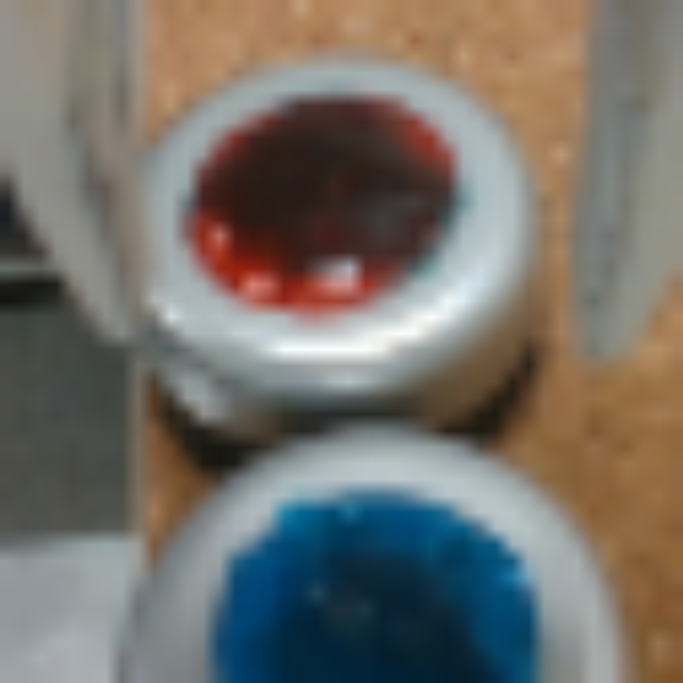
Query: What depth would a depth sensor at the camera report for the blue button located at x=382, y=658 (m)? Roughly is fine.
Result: 0.22
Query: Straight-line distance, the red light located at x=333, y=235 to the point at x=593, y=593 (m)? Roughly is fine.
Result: 0.07
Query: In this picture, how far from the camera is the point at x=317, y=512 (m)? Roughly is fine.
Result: 0.23
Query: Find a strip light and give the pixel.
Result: not visible
